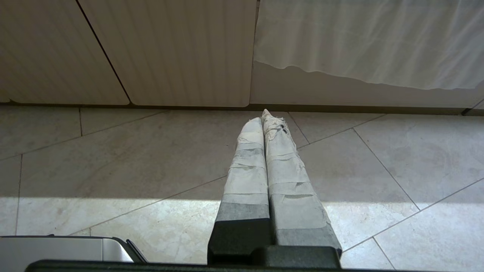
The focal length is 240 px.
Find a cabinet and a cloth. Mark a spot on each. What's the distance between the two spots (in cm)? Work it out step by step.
Cabinet: at (182, 53), depth ≈ 69.1 cm
Cloth: at (362, 41), depth ≈ 66.7 cm
Gap in the image plane ≈ 50.8 cm
Depth gap = 69.1 - 66.7 = 2.4 cm
Straight-line distance = sqrt(gap in the image plane^2 + depth gap^2) = sqrt(50.8^2 + 2.4^2) = 50.9 cm
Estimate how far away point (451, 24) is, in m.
0.622
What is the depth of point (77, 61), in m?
0.715
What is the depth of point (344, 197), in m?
0.762
